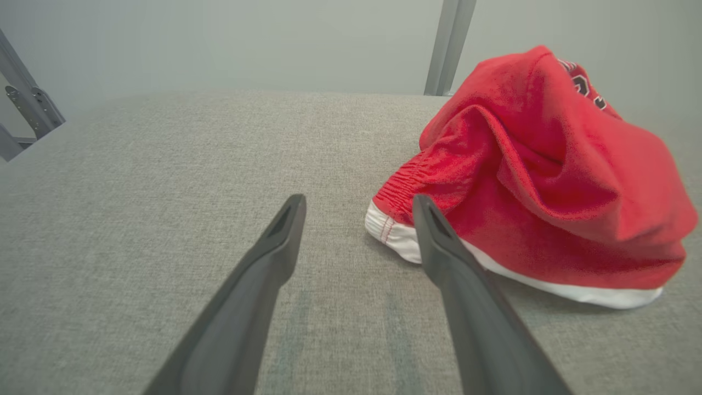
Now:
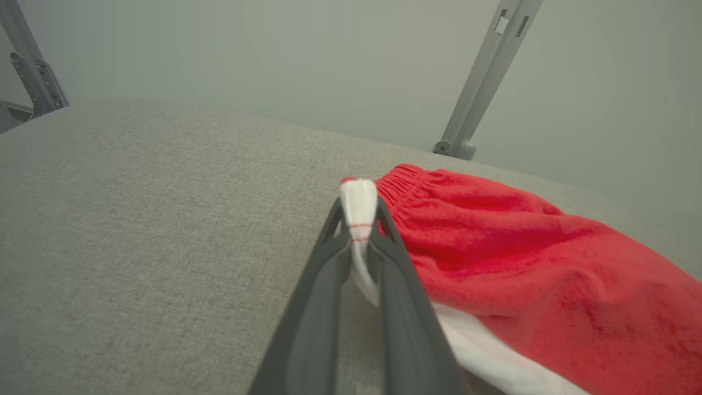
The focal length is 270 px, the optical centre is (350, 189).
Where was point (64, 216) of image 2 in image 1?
[134, 169]
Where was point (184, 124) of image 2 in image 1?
[202, 99]
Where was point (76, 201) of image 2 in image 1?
[139, 158]
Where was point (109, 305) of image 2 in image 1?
[194, 210]
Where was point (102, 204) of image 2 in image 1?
[161, 157]
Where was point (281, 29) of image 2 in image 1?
[259, 16]
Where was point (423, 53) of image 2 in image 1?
[392, 14]
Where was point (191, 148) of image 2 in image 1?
[215, 114]
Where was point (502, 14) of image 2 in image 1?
out of view
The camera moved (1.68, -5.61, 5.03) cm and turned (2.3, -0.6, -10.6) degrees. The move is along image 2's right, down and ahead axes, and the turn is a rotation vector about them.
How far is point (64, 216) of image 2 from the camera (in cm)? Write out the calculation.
Same point in image 1: (134, 169)
Lens distortion: too large to triangulate
Estimated depth ≈ 16.1 cm
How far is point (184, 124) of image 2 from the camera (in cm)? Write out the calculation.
Same point in image 1: (202, 99)
Lens distortion: small
Without the rotation = (202, 99) rotated by (-2.3, 0.6, 10.6) degrees = (225, 86)
Shift in x = 225 - 184 = 41 px
Pixels from centre = 225 - 350 = -125 px
Depth = (focal length * move right - pixels from centre * move ahead) / shift = (270 * 1.68 - (-125) * 5.03) / 41 = (453.6 - (-628.75)) / 41 = 1082.35 / 41 = 26.4 cm
